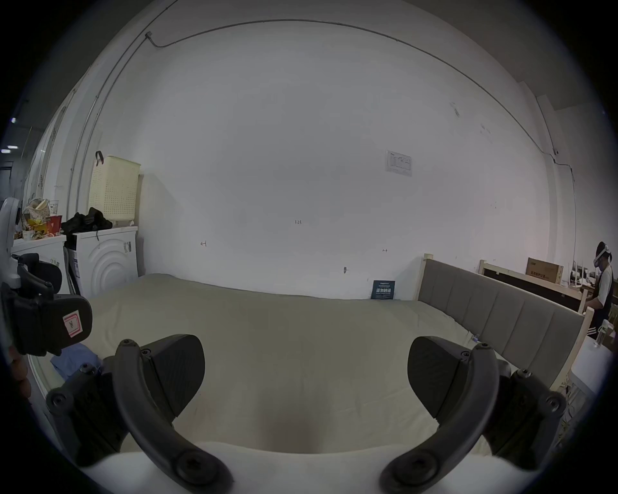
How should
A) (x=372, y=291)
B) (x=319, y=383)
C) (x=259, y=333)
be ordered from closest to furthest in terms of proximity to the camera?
1. (x=319, y=383)
2. (x=259, y=333)
3. (x=372, y=291)

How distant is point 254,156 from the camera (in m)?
1.08

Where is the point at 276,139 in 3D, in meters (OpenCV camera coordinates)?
(-0.217, -0.724, 1.075)

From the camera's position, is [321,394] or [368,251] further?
[368,251]

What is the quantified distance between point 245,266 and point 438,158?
66.64 inches

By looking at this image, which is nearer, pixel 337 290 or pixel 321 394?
pixel 321 394

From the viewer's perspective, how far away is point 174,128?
1.01 metres

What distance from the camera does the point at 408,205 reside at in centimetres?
116.4

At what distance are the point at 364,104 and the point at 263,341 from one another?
1593 mm

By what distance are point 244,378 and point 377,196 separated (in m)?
1.21

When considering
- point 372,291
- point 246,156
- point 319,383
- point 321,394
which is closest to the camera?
point 321,394

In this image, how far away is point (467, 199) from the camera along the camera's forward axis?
1.18 m

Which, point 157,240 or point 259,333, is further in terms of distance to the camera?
point 157,240

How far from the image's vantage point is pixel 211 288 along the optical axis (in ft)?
3.44

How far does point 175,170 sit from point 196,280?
0.84m

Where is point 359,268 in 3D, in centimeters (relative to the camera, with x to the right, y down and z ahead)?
(33.8, 13.9, 120.0)

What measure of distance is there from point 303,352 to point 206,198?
43.77 inches

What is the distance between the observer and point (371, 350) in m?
0.60

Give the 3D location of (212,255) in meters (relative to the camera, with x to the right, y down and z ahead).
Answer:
(-0.661, 0.053, 1.145)

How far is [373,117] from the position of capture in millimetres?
1071

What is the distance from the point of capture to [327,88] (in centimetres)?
102.6

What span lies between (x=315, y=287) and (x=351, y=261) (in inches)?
11.47

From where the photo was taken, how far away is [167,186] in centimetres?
106.8
